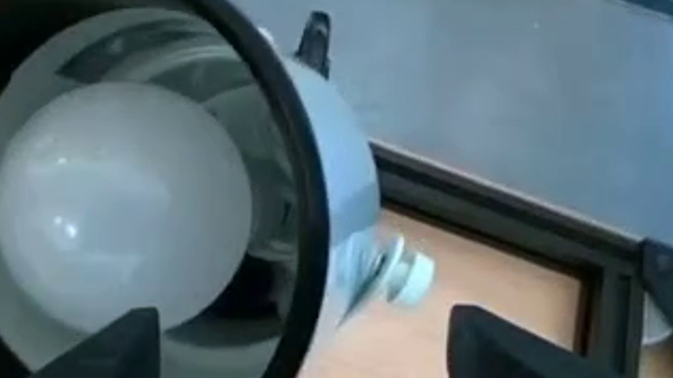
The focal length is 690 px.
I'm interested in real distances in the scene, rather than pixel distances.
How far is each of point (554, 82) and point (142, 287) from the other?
1.565 metres

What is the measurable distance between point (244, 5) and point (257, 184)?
138.3 centimetres

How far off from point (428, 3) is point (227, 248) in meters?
1.542

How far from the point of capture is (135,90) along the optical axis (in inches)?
5.90

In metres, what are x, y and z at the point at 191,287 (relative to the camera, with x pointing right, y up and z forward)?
(-0.032, -0.021, 0.148)

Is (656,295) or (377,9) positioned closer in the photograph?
(656,295)

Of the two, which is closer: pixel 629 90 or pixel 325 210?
pixel 325 210

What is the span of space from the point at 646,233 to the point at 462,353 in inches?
58.74

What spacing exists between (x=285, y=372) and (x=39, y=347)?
75 millimetres

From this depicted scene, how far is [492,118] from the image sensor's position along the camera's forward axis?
4.951 feet

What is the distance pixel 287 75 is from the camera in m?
0.116

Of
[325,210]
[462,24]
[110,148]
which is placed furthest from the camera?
[462,24]

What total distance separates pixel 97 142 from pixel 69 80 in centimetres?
2.9

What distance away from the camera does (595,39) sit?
5.557ft

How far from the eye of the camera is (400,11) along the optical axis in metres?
1.580

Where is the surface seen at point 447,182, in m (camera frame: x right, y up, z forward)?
(0.050, 0.003, 0.332)

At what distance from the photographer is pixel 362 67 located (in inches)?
58.27

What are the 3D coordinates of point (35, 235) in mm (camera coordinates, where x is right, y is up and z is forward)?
(-63, -10, 139)

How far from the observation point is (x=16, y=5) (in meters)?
0.141

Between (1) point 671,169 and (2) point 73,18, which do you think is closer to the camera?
(2) point 73,18

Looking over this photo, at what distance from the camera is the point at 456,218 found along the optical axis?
0.332 m

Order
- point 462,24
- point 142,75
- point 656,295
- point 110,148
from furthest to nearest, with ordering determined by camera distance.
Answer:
point 462,24
point 656,295
point 142,75
point 110,148

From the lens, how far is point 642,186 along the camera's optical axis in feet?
5.012
